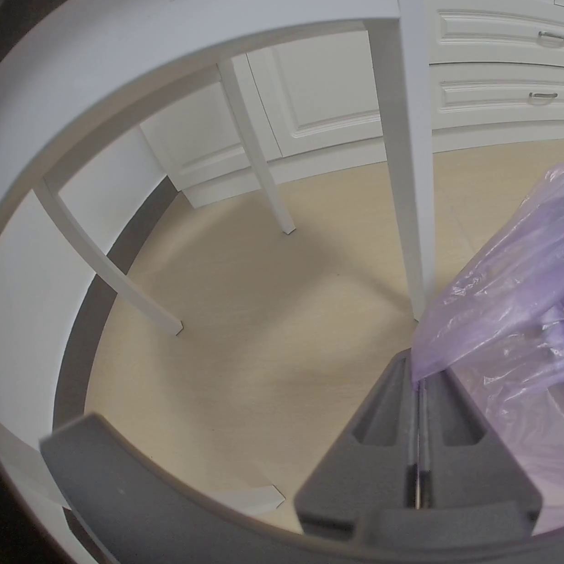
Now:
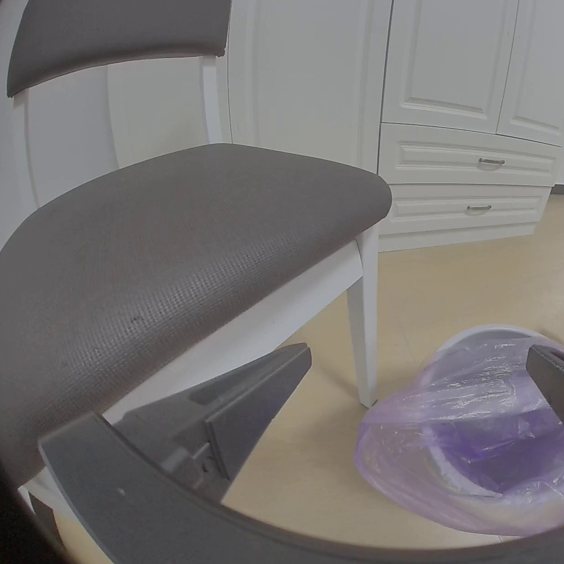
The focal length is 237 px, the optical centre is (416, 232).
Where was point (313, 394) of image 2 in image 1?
[353, 309]
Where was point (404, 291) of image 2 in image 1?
[462, 188]
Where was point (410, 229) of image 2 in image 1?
[463, 122]
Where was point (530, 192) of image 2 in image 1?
out of view
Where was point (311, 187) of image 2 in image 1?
out of view
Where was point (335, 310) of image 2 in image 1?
[381, 213]
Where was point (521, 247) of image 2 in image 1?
out of view
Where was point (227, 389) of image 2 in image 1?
on the gripper
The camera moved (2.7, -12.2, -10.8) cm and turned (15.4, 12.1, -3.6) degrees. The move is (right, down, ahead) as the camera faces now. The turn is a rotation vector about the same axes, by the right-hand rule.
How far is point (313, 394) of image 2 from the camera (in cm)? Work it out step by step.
Same point in image 1: (353, 309)
Lens distortion: too large to triangulate
Depth by eye ≈ 39.3 cm
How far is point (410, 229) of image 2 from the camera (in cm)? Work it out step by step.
Same point in image 1: (463, 122)
Lens distortion: too large to triangulate
Depth by eye ≈ 83.9 cm
